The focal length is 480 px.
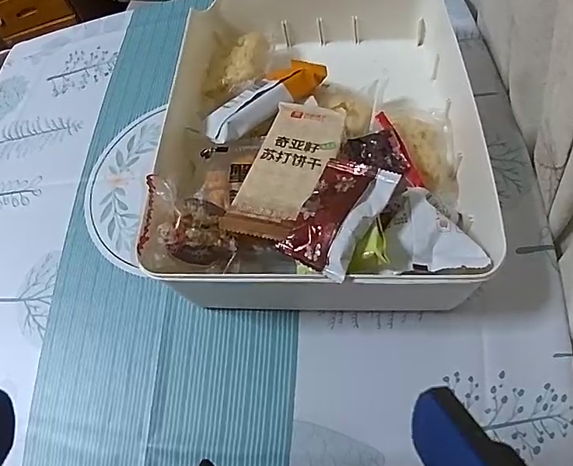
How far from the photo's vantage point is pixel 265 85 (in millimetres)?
402

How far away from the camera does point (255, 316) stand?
0.374 m

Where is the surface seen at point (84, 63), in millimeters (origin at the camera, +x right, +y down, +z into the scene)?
(-261, -229, 561)

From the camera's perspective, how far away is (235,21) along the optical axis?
1.572ft

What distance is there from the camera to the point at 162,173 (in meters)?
0.346

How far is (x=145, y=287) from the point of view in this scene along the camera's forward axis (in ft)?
1.308

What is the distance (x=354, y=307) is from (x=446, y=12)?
272 mm

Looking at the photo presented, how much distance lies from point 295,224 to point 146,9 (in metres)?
0.460

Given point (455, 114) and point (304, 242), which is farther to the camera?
point (455, 114)

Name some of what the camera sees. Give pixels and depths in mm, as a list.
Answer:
- dark red packet [329, 213]: 299 mm
- white bin [469, 123]: 348 mm
- white packet [251, 108]: 385 mm
- tan cracker pack [286, 166]: 344 mm

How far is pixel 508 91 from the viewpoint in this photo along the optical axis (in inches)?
17.13

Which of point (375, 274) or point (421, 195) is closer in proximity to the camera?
point (375, 274)

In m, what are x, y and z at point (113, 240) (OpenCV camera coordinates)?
(-0.162, 0.006, 0.426)

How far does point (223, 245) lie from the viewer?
32.7cm

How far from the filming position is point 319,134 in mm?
357

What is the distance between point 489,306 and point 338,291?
0.136 m

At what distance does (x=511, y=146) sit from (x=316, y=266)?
25.5 centimetres
